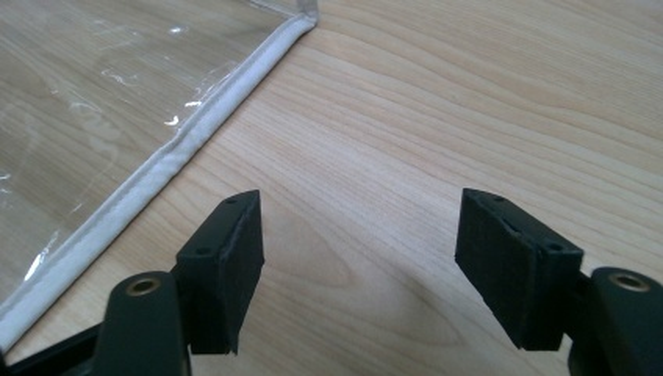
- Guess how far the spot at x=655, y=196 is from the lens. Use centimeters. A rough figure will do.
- It's 14 centimeters away.
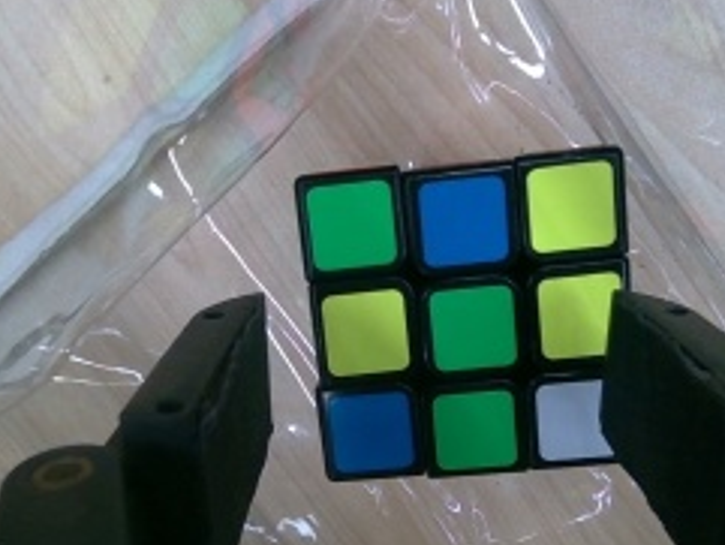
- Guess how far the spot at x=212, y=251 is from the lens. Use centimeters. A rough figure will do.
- It's 17 centimeters away.
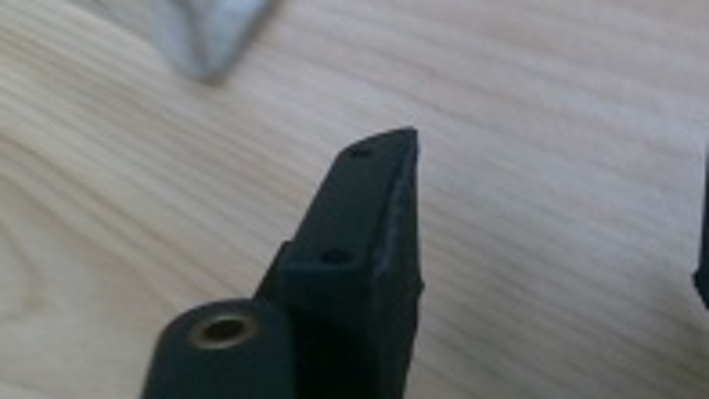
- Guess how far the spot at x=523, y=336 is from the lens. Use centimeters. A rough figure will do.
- It's 12 centimeters away.
